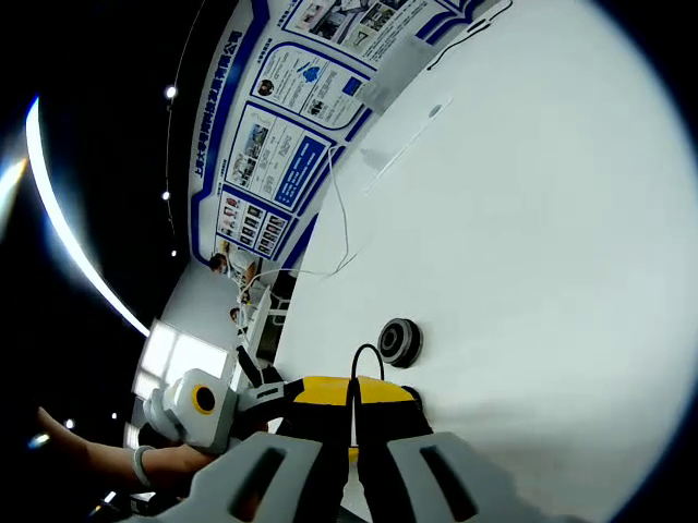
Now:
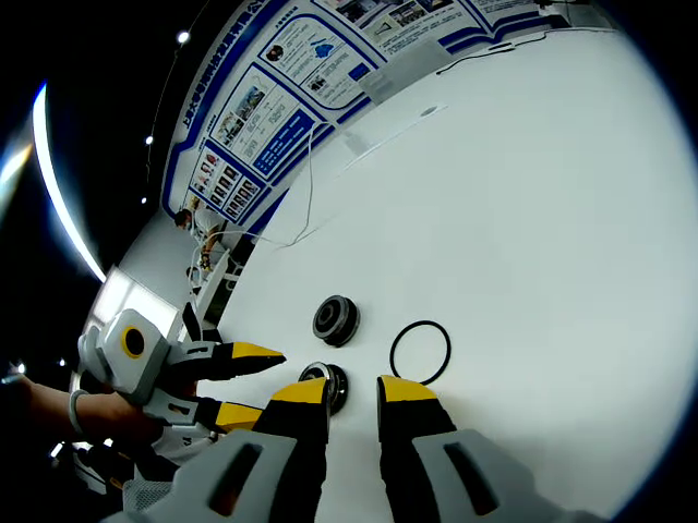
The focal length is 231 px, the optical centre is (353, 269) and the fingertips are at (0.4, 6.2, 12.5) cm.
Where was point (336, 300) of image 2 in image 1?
[397, 323]
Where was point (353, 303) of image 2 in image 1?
[414, 323]
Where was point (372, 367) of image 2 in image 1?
[440, 383]
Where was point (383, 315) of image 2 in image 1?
[443, 329]
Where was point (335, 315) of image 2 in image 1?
[399, 338]
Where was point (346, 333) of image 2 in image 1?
[412, 354]
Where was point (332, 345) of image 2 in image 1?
[399, 367]
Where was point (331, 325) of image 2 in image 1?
[396, 348]
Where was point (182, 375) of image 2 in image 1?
[254, 421]
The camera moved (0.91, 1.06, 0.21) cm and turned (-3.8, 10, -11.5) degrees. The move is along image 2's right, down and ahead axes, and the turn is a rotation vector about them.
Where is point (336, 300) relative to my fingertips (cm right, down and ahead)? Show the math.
Match in image 1: (397, 323)
Lens distortion: too large to triangulate
Estimated depth ≈ 19.9 cm
Right of the camera = (x - centre x) * depth / focal length = (336 - 353) * 19.9 / 231 = -1.5 cm
Down from the camera = (y - centre y) * depth / focal length = (300 - 269) * 19.9 / 231 = 2.7 cm
From the fingertips = (right, down, depth) - fingertips = (-1.5, 2.7, 19.9) - (0.4, 6.2, 12.5) = (-1.9, -3.5, 7.4) cm
Is that point where the fingertips would close? no
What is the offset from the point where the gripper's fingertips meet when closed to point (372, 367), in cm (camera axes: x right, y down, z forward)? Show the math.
Match in image 1: (440, 383)
Lens distortion: too large to triangulate
Estimated depth ≈ 15.4 cm
Right of the camera ≈ 1.4 cm
Down from the camera ≈ 7.0 cm
From the fingertips = (right, down, depth) - fingertips = (1.4, 7.0, 15.4) - (0.4, 6.2, 12.5) = (1.0, 0.8, 2.9) cm
Is that point where the fingertips would close? no
